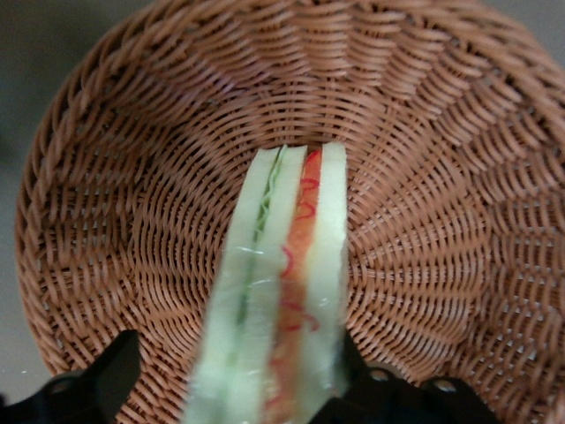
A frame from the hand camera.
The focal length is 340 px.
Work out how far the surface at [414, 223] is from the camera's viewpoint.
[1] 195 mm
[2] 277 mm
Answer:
[1] 195 mm
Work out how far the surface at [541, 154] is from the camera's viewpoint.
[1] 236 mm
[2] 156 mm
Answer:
[2] 156 mm
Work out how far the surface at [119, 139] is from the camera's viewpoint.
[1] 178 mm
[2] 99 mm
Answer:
[1] 178 mm
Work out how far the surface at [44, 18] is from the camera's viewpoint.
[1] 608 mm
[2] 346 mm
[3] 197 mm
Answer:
[3] 197 mm
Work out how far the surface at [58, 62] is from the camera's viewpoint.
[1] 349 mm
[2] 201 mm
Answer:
[2] 201 mm
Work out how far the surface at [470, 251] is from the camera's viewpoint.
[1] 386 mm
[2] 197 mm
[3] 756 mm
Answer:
[2] 197 mm
